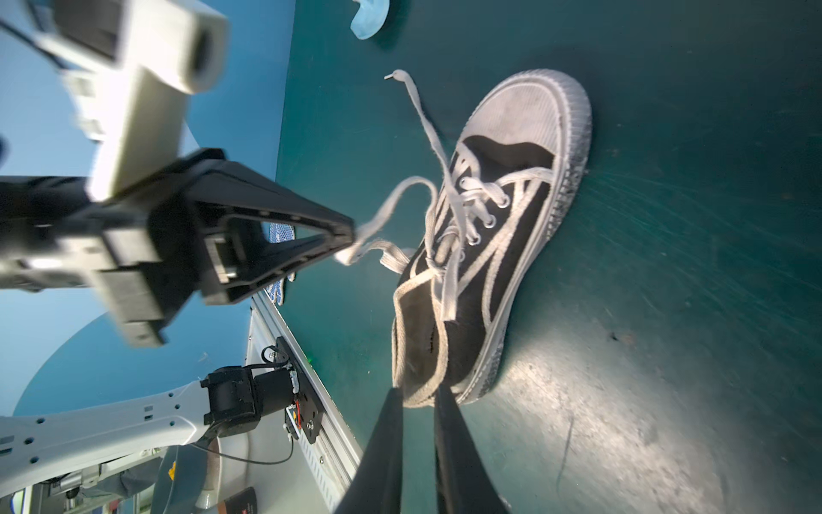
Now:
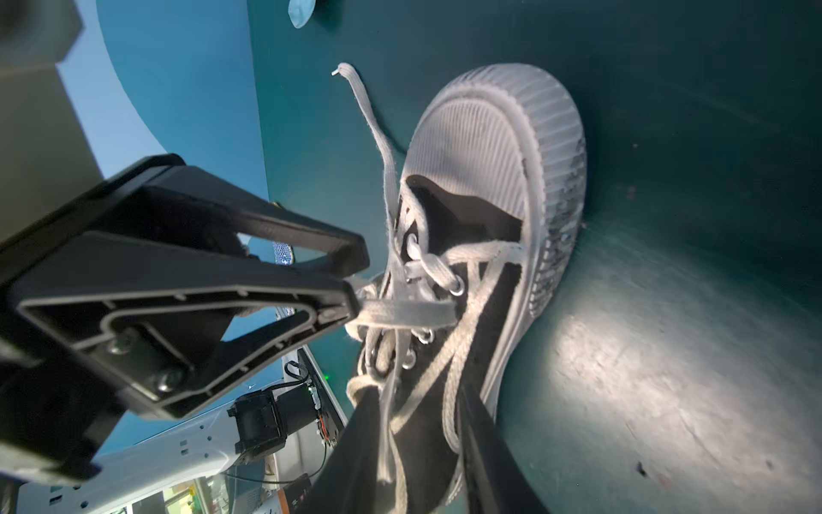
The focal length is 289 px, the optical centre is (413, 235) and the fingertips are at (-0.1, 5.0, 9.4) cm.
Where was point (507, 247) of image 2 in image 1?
[544, 171]
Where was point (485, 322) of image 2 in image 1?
[523, 223]
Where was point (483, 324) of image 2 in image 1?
[521, 224]
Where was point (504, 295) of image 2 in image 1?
[537, 205]
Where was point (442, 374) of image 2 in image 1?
[486, 263]
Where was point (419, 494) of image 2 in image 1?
[456, 359]
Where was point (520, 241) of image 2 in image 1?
[552, 168]
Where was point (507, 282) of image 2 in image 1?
[541, 195]
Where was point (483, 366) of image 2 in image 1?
[516, 258]
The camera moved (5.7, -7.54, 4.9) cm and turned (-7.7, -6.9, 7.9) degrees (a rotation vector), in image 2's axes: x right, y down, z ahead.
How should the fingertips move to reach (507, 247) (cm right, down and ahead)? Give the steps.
Match in image 1: (544, 171)
Lens distortion: small
Without the rotation = (544, 171) rotated by (7.7, 6.9, -7.9) degrees = (582, 101)
Shift in y = 101 - 247 = -146 px
Pixels from centre = 101 - 235 = -134 px
Depth = (focal length * move down - pixels from centre * move ahead) / shift = (289 * (-7.54) - (-134) * 4.9) / (-146) = (-2179.06 - (-656.6)) / (-146) = -1522.46 / (-146) = 10.4 cm
Right of the camera = (x - centre x) * depth / focal length = (507 - 413) * 10.4 / 289 = 3.4 cm
Down from the camera = (y - centre y) * depth / focal length = (247 - 235) * 10.4 / 289 = 0.4 cm
From the fingertips = (right, down, depth) - fingertips = (3.4, 0.4, 10.4) - (-0.1, 5.0, 9.4) = (3.5, -4.6, 1.0) cm
Between the fingers? no
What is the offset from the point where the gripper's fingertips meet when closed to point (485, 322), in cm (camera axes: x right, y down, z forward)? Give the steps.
Match in image 1: (523, 223)
Lens distortion: small
Without the rotation = (523, 223) rotated by (7.7, 6.9, -7.9) degrees = (562, 163)
Shift in y = 163 - 322 = -159 px
Pixels from centre = 163 - 235 = -72 px
Depth = (focal length * move down - pixels from centre * move ahead) / shift = (289 * (-7.54) - (-72) * 4.9) / (-159) = (-2179.06 - (-352.8)) / (-159) = -1826.26 / (-159) = 11.5 cm
Right of the camera ≈ 2.9 cm
Down from the camera ≈ 3.2 cm
From the fingertips = (right, down, depth) - fingertips = (2.9, 3.2, 11.5) - (-0.1, 5.0, 9.4) = (3.0, -1.8, 2.1) cm
Between the fingers? no
